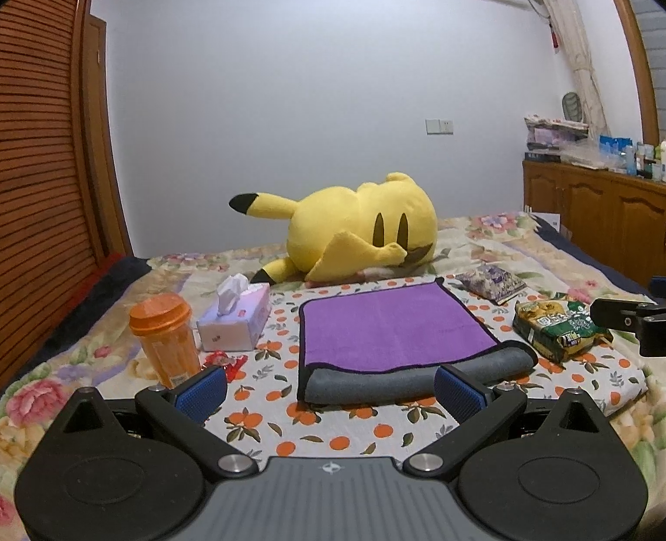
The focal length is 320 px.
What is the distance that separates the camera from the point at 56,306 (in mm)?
589

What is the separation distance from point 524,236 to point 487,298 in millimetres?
561

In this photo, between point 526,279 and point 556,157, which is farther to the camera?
point 556,157

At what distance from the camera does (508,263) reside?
760 millimetres

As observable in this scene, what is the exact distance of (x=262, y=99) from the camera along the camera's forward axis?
160.8 centimetres

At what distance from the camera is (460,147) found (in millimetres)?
1751

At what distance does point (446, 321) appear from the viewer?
1.669 feet

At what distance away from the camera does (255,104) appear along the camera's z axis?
1.615 meters

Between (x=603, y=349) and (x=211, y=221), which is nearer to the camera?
(x=603, y=349)

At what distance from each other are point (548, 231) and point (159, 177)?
2.008 metres

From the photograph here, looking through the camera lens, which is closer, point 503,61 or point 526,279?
point 526,279

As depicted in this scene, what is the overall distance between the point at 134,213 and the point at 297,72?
1307mm

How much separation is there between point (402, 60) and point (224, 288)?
176.6 centimetres

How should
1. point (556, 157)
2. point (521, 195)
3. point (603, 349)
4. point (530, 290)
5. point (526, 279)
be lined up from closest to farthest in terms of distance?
point (603, 349) → point (530, 290) → point (526, 279) → point (556, 157) → point (521, 195)

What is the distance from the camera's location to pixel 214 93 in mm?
1568

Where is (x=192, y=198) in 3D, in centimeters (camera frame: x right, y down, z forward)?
(-83.1, -44.1, 176.2)

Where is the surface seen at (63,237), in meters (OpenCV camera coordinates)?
(-0.736, -0.106, 0.651)

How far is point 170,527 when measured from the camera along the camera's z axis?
1.36 inches

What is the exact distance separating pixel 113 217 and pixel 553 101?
9.711 feet

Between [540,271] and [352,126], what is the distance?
1.351m

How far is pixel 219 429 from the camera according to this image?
0.327 meters

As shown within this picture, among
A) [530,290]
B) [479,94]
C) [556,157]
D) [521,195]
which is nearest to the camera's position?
[530,290]

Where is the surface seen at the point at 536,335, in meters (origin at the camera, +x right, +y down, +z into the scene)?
(0.299, 0.090, 0.401)
